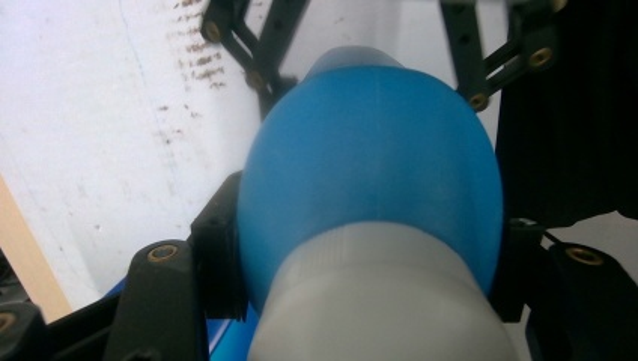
Point to a whitish cap. Answer: (376, 301)
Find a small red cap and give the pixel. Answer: I can't spot any small red cap.
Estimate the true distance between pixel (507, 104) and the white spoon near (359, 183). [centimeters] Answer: I don't see a white spoon.
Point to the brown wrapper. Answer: The camera can't see the brown wrapper from here.
